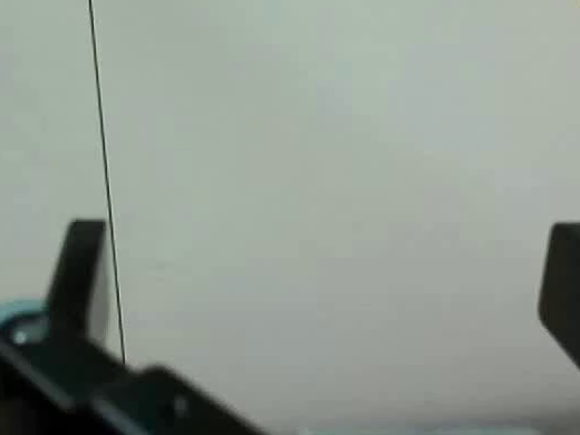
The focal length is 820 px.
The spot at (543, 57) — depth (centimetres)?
54.6 centimetres
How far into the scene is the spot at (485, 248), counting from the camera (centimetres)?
60.0 centimetres
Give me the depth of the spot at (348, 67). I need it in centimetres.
53.3 centimetres
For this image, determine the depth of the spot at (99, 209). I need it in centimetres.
55.1 centimetres
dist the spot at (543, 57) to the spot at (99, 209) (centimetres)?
30.7 centimetres
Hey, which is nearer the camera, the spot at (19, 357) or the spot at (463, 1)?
the spot at (19, 357)
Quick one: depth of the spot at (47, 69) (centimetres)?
50.9 centimetres
